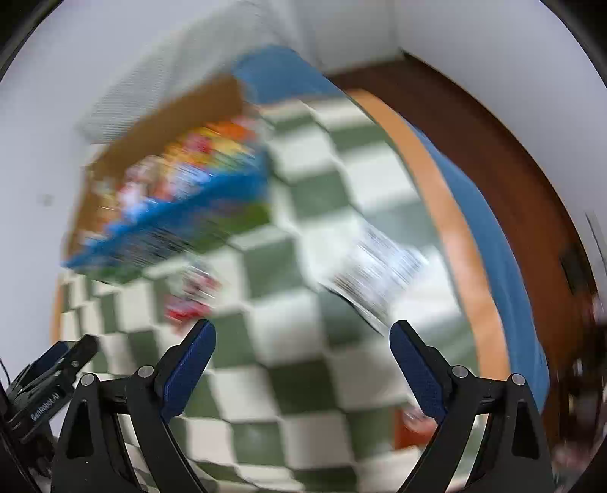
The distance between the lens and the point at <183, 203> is 19.1 cm.
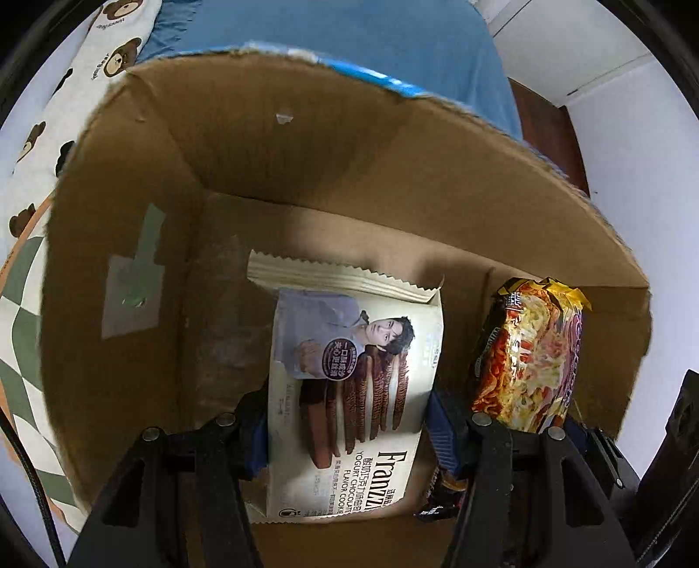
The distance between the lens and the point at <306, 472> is 8.5 cm.
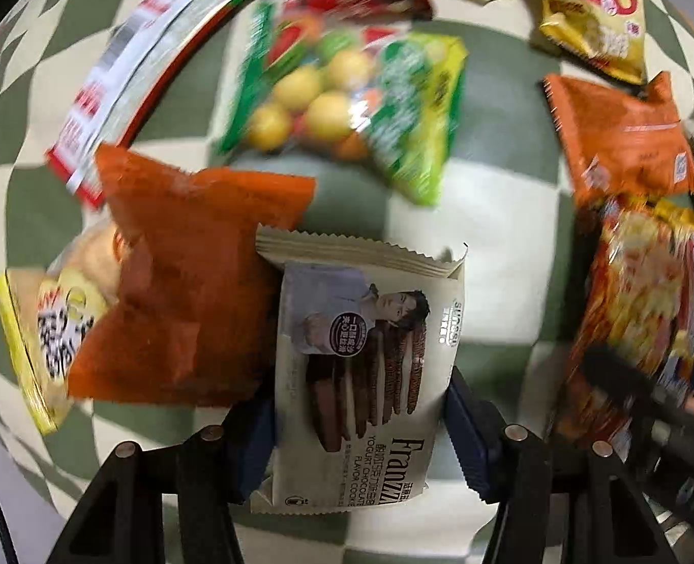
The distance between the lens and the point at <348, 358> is 8.8 cm.
